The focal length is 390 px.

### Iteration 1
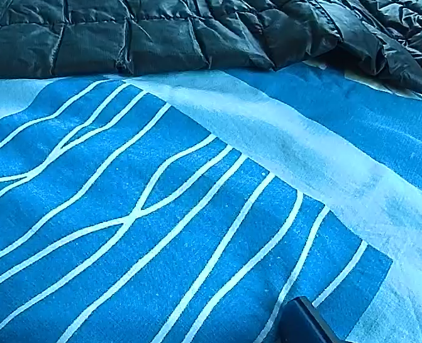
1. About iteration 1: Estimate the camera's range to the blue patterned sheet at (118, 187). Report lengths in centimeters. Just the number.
14.3
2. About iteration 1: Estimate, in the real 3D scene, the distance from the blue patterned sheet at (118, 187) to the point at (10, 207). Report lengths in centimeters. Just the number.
4.2

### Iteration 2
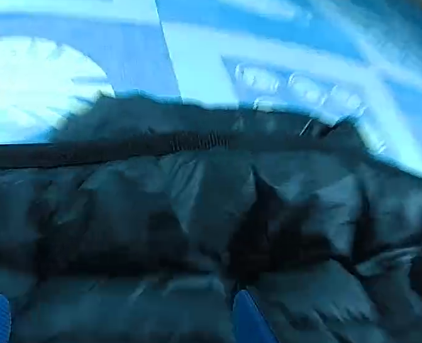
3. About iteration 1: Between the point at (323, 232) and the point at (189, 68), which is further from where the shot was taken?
point at (189, 68)
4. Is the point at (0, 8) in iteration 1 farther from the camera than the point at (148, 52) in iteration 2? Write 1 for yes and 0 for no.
0
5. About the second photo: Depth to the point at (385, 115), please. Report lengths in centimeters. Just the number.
37.1
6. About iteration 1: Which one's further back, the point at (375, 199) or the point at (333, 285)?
point at (375, 199)
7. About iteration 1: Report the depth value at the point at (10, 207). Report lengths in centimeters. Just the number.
13.0
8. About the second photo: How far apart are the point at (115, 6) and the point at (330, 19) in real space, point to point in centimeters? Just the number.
30.9
